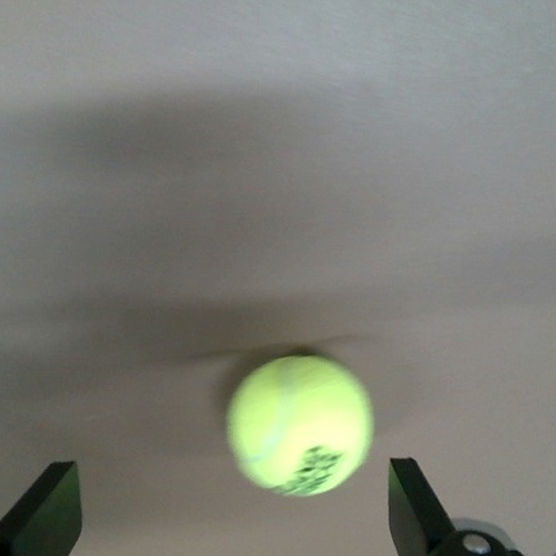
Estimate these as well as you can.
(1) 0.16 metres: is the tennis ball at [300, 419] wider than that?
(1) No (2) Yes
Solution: (1) No
